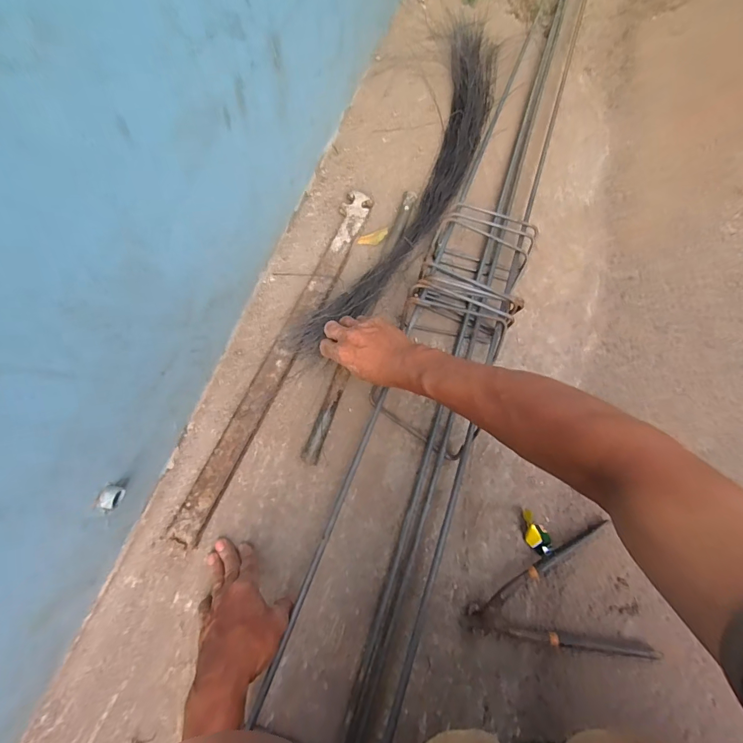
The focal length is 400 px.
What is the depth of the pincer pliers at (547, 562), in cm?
47.9
